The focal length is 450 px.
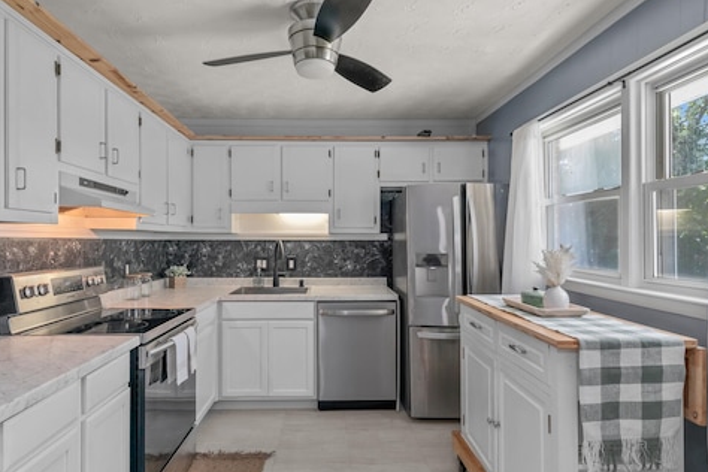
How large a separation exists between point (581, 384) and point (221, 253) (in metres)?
3.32

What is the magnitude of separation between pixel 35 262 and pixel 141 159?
936 mm

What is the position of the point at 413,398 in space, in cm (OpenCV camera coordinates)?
(44, 124, 347)

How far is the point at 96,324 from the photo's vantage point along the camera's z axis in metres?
2.21

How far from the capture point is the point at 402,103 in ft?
12.5

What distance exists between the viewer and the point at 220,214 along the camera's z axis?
155 inches

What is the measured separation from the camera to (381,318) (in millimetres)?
3642

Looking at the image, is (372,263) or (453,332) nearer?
(453,332)

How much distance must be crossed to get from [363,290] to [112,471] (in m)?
2.61

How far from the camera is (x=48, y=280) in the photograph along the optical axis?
2.20 m

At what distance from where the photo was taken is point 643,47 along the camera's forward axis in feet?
7.08

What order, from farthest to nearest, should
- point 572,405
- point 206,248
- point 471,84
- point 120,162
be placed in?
point 206,248 > point 471,84 > point 120,162 > point 572,405

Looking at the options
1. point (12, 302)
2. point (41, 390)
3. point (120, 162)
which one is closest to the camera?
point (41, 390)

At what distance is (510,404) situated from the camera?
201 cm

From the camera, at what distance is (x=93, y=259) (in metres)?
2.80

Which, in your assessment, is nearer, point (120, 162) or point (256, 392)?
point (120, 162)

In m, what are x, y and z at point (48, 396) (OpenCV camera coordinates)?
(-0.94, 0.49, 1.30)

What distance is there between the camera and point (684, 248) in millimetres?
2086

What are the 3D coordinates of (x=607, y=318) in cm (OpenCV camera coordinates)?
(109, 36, 204)

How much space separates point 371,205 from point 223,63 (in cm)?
211

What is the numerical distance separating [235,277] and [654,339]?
11.0 feet

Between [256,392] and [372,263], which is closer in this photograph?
[256,392]

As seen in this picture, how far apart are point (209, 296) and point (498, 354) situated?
2203mm
